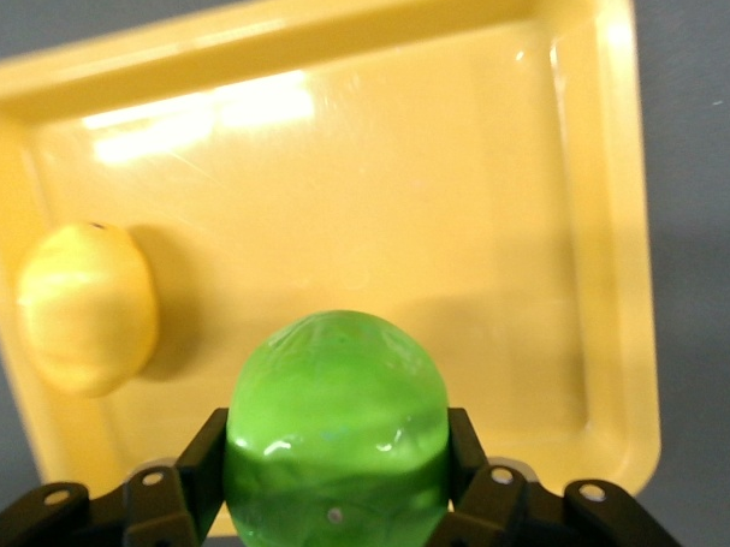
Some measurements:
Pixel 555,75 nearer to the lens than pixel 411,446? Answer: No.
For this image, determine the depth of pixel 446,52. In metres, please. Answer: About 0.218 m from the camera.
For this image, determine the depth of pixel 185,387. In metres, please. Answer: 0.268 m, roughly.
I'm wondering how far pixel 200,81 is from pixel 87,207. In metres, please. Answer: approx 0.095 m
